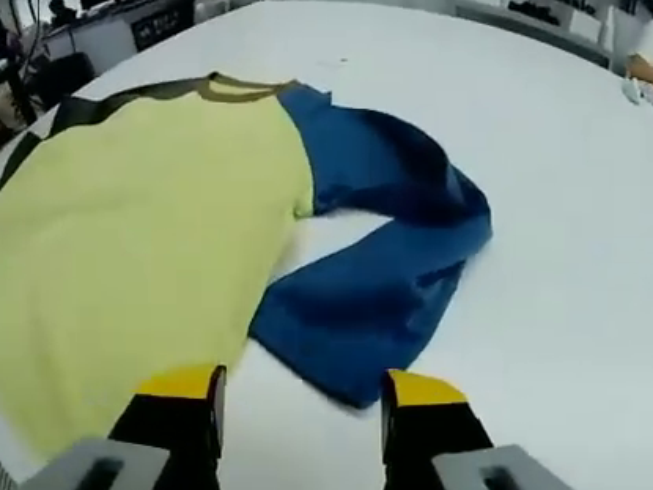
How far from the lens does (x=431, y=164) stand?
22.1 cm

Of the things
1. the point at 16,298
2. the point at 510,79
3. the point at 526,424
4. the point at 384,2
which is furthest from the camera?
the point at 384,2

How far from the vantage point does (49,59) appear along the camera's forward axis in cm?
168.0

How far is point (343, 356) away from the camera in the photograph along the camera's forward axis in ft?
0.547

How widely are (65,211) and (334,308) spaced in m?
0.252

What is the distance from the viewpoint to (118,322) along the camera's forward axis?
17.3 centimetres

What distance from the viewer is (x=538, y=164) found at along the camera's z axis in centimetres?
28.6

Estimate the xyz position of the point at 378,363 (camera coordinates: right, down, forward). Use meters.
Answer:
(0.028, 0.061, 0.163)

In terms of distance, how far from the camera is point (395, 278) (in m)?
0.185

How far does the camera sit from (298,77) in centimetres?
40.0

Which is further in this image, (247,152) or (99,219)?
(247,152)

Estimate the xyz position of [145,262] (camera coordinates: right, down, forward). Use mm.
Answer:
(-122, 14, 202)

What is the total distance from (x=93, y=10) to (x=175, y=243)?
2.941m

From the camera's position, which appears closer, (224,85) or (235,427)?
(235,427)

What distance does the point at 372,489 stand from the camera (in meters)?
0.125

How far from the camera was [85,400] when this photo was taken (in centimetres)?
13.8

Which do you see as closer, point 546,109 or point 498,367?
point 498,367

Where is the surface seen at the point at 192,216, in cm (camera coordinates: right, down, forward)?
(-9.8, -2.0, 22.9)

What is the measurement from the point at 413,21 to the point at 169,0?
1.872m

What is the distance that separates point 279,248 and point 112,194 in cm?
16.9

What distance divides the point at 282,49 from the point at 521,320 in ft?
1.712

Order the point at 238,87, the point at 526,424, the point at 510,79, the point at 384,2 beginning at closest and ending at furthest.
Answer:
1. the point at 526,424
2. the point at 238,87
3. the point at 510,79
4. the point at 384,2

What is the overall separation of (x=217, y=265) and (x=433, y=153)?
0.165 metres
